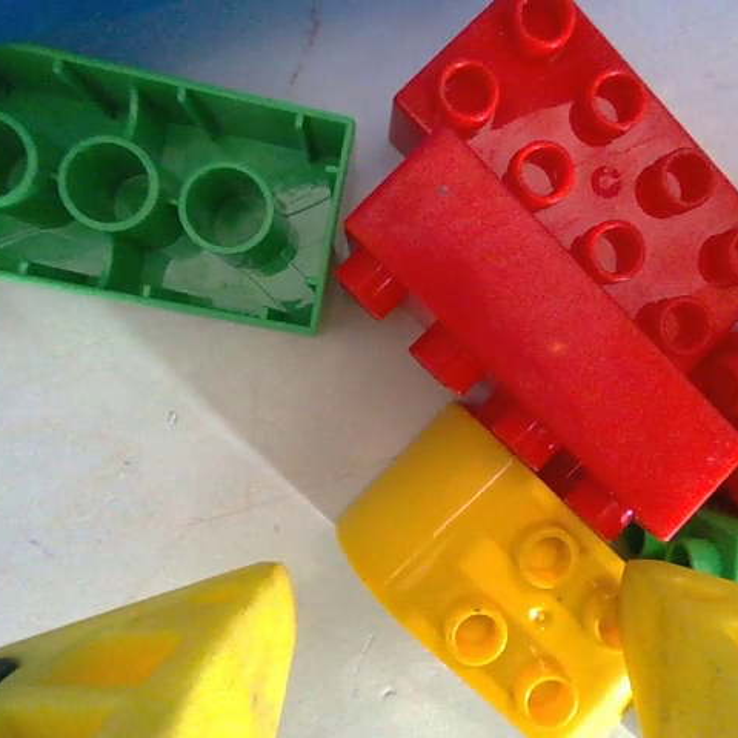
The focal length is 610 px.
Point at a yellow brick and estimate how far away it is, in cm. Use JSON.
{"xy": [485, 591], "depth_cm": 9.4}
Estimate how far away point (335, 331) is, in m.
0.108
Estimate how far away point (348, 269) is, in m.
0.082
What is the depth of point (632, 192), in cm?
9.4
